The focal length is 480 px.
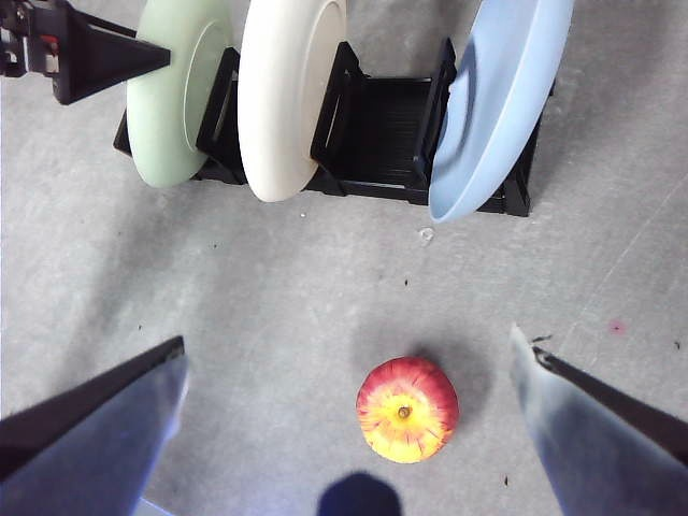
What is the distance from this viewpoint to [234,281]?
1.597ft

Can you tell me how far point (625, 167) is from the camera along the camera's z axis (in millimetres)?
364

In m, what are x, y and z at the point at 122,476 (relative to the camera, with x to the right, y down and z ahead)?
(-0.047, 0.045, 0.099)

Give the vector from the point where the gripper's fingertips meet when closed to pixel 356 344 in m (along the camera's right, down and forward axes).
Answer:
(0.003, 0.050, 0.284)

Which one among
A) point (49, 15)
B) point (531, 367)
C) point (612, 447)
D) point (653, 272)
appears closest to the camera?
point (612, 447)

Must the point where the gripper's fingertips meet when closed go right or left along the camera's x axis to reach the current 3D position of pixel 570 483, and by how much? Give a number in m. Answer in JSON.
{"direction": "right", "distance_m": 0.047}

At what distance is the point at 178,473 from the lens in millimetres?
456

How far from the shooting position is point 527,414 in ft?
0.402

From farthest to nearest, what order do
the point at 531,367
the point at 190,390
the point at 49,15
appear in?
the point at 190,390 > the point at 49,15 > the point at 531,367

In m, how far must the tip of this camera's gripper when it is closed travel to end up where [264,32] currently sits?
0.225

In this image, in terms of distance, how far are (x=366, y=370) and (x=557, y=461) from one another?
305 mm

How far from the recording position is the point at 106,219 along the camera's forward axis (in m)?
0.589

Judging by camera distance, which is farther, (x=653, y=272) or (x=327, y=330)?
(x=327, y=330)

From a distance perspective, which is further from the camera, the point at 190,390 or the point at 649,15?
the point at 190,390

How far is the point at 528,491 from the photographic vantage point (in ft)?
1.112

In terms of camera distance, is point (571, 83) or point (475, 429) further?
point (571, 83)

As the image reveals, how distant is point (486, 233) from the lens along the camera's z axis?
1.298 ft

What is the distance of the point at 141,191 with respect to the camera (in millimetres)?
577

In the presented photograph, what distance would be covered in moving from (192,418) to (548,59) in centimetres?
42.1

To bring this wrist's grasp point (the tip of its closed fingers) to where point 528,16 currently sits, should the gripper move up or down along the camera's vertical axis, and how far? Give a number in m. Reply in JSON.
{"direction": "up", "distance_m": 0.145}

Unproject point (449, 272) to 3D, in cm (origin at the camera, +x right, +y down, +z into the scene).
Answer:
(8.0, 1.3, 40.0)

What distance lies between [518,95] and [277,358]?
0.309 m

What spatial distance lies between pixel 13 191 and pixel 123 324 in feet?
1.036

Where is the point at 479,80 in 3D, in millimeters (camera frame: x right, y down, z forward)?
(104, -144, 396)

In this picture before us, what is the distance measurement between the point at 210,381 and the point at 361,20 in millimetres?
396

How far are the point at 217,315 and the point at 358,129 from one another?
9.01 inches

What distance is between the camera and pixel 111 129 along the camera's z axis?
62.9 centimetres
